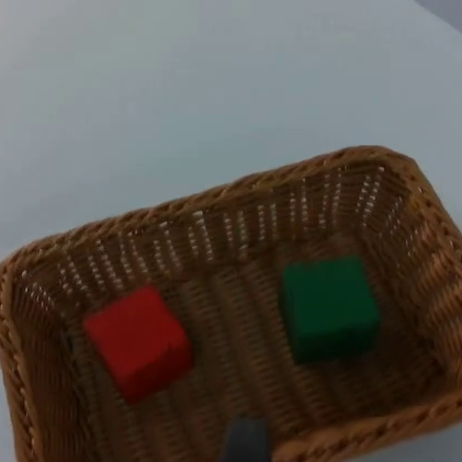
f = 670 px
1. With x increasing rightward, is the step dx from the basket @ (103, 461) to the image centre positive? Return JSON.
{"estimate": "yes"}
2. To slide the green cube @ (330, 313) toward the centre of the photo, which side of it should you push on, right or left? Return JSON.
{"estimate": "right"}
3. Would pulling the red cube @ (139, 339) toward the green cube @ (330, 313) mean dragging it to the left in the image? Return JSON.
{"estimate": "no"}
